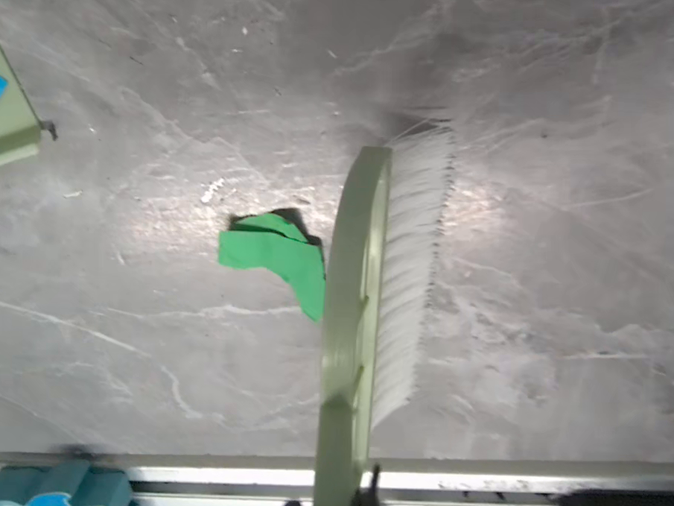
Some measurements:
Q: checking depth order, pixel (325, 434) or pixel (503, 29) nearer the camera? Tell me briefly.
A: Pixel (325, 434) is closer.
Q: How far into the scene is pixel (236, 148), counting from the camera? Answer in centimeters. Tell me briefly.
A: Close to 17.0 cm.
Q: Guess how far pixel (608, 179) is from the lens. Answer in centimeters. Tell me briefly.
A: I'd say 16.6 cm.
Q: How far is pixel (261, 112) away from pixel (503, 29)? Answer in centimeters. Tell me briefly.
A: About 7.7 cm.
